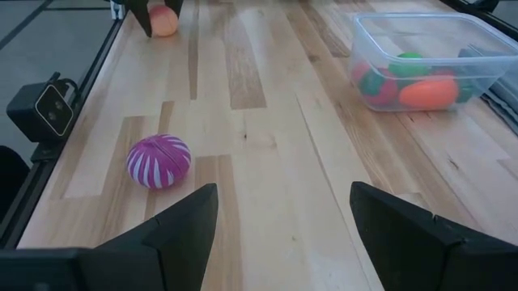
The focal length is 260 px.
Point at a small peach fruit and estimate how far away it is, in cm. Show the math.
Pixel: (164, 19)
Opposite edges: (150, 22), (177, 18)
Apparent span = sqrt((177 - 150)**2 + (22 - 18)**2) = 27 px
Real span ~ 4.4 cm
Distance = focal length * real span / apparent span = 260 * 4.4 / 27 = 42.4 cm
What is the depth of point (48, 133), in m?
0.265
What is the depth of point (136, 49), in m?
0.430
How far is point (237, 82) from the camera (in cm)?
37.6
